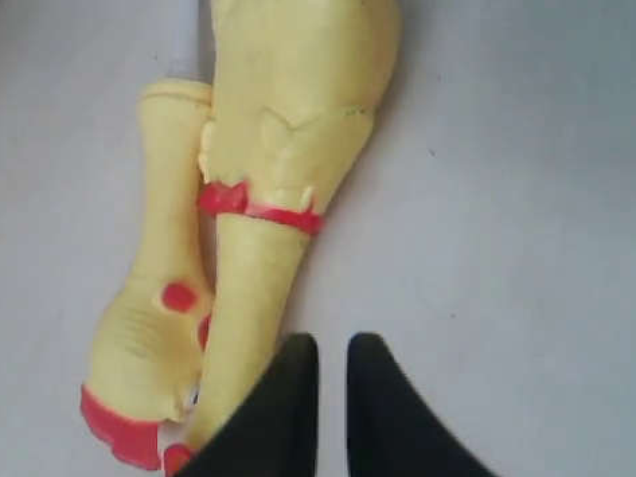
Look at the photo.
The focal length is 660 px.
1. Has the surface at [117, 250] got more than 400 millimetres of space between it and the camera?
No
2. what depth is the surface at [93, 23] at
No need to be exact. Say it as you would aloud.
Three hundred seventy-one millimetres
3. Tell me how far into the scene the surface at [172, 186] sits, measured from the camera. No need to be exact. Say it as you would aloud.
Three hundred three millimetres
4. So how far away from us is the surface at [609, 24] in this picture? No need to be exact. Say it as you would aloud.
Three hundred eight millimetres
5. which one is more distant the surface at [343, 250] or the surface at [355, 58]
The surface at [343, 250]
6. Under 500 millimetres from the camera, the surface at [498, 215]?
Yes
